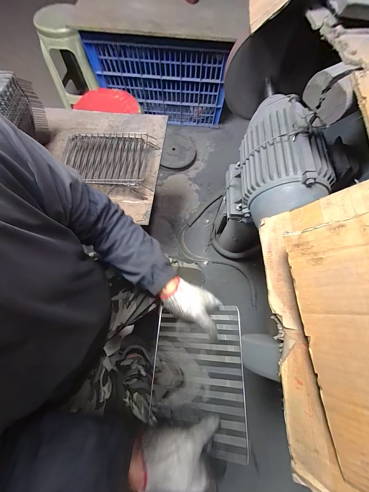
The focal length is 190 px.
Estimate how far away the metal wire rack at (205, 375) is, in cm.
38.8
